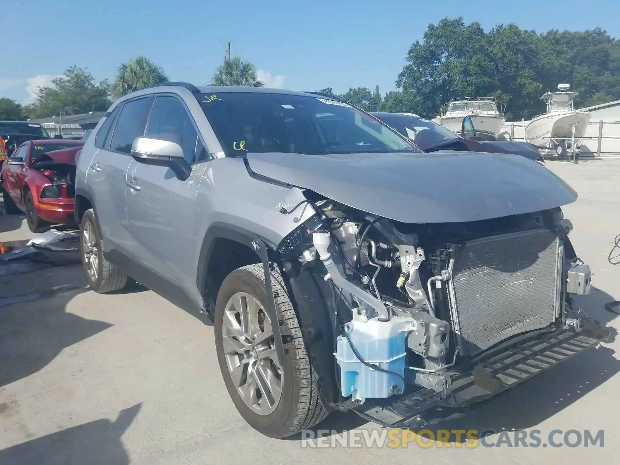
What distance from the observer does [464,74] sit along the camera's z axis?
49188 mm

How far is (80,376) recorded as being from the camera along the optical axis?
12.6 feet

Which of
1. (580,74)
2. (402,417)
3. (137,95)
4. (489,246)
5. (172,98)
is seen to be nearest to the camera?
(402,417)

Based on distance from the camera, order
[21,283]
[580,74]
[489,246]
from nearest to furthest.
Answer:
1. [489,246]
2. [21,283]
3. [580,74]

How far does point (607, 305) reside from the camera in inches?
189

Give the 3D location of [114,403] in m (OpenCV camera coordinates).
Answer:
(-1.24, 1.09, 3.44)

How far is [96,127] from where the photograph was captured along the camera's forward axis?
559 cm

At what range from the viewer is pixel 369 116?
4680 millimetres

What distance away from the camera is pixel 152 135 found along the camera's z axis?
429cm

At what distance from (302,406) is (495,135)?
88.6 feet

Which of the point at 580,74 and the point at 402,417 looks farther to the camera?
the point at 580,74

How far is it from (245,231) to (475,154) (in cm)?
158

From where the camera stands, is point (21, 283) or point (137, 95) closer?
point (137, 95)

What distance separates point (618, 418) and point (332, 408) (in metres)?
1.79

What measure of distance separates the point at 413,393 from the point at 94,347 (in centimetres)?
285

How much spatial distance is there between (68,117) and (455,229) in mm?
54045

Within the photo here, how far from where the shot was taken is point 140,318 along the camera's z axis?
493 centimetres

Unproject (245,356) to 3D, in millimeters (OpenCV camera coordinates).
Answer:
(-370, 717, 3113)

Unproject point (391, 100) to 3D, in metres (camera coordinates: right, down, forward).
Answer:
(8.33, -13.52, 55.09)

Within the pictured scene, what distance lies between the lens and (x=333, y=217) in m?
2.72

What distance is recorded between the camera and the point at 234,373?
3178 mm

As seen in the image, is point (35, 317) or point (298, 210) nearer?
point (298, 210)

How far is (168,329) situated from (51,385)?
113 centimetres
